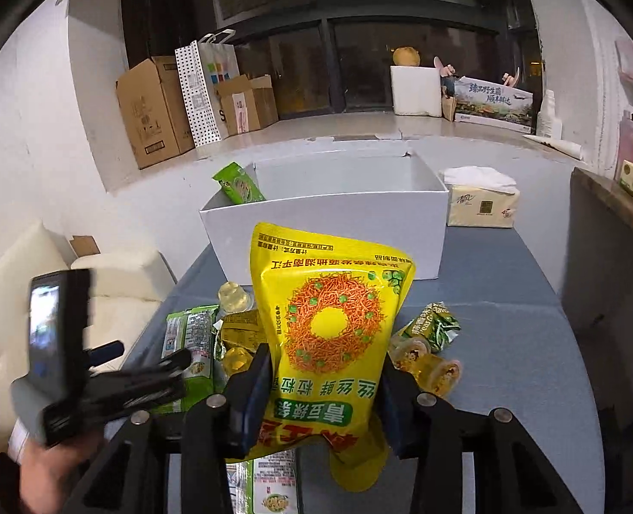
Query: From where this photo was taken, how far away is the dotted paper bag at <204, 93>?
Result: 694 mm
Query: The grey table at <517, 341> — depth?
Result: 213 mm
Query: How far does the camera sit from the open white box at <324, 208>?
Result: 272 mm
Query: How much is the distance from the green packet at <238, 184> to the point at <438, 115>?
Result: 727 mm
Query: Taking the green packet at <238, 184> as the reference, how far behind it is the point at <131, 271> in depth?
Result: 357 mm
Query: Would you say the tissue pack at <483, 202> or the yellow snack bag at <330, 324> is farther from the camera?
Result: the tissue pack
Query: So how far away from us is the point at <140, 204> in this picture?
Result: 678 mm
